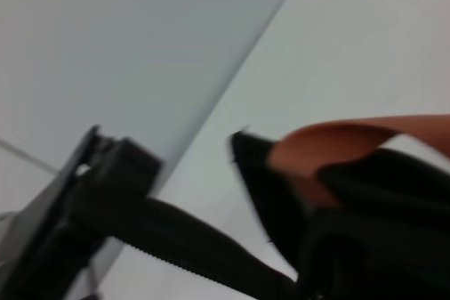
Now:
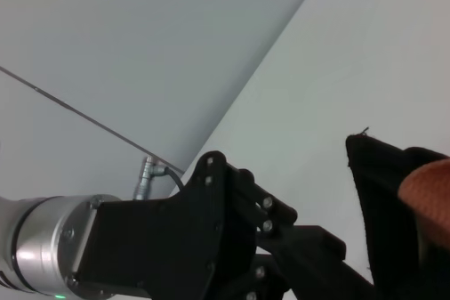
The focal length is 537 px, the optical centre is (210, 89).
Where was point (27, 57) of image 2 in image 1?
out of view
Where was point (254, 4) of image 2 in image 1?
[210, 48]
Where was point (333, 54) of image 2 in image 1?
[282, 91]
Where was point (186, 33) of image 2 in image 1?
[144, 78]
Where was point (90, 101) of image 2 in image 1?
[50, 149]
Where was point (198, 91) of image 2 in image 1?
[159, 134]
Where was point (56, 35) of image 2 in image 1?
[14, 84]
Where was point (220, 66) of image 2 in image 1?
[180, 109]
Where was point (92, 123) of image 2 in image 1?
[53, 170]
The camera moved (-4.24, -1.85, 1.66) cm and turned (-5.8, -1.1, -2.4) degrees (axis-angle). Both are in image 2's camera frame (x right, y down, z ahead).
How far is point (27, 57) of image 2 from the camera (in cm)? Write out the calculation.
In image 1: out of view, so can't triangulate
Depth ≈ 65.9 cm
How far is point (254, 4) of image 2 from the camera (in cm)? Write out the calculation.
In image 1: (210, 48)
Lens distortion: small
Corrected for the turn = (210, 48) rotated by (5.8, 1.1, 2.4) degrees = (223, -7)
Parallax in x = 223 - 254 = -31 px
Pixels from centre = 223 - 210 = 13 px
Depth = (focal length * move right - pixels from centre * move ahead) / parallax = (537 * (-4.24) - 13 * 1.66) / (-31) = (-2276.88 - 21.58) / (-31) = -2298.46 / (-31) = 74.1 cm
